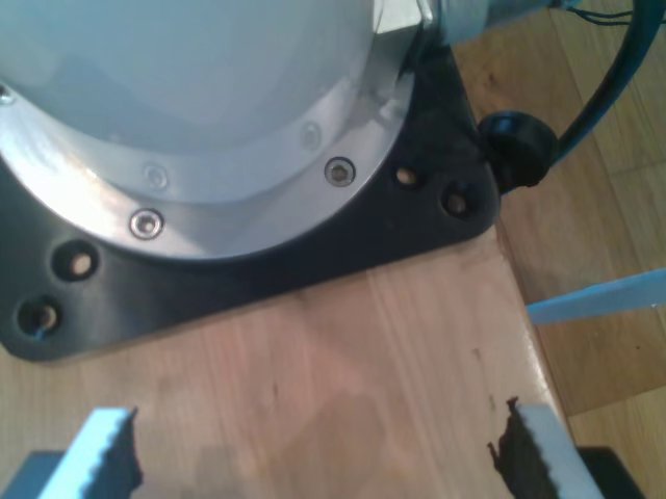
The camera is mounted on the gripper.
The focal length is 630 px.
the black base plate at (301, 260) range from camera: 172 millimeters
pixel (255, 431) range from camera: 180 millimeters
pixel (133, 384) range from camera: 179 millimeters
